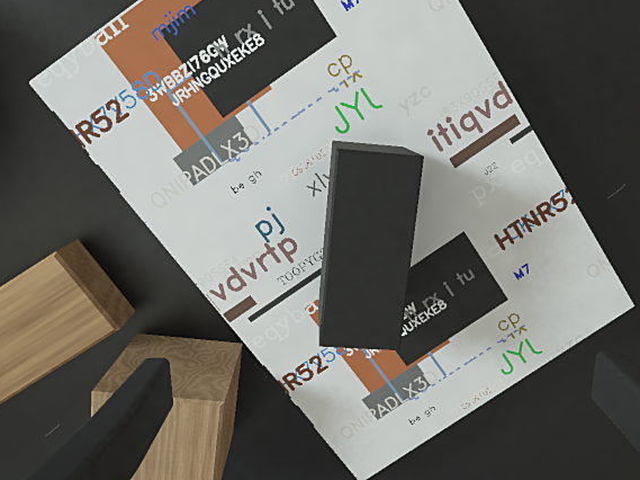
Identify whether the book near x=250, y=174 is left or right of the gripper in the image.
left
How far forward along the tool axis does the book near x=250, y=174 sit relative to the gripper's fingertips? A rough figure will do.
about 9 cm
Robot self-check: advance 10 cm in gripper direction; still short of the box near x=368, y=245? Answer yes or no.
no
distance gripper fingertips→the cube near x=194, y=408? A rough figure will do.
about 10 cm
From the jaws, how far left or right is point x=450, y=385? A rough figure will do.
right: 4 cm
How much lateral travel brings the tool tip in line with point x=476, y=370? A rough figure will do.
right: 5 cm
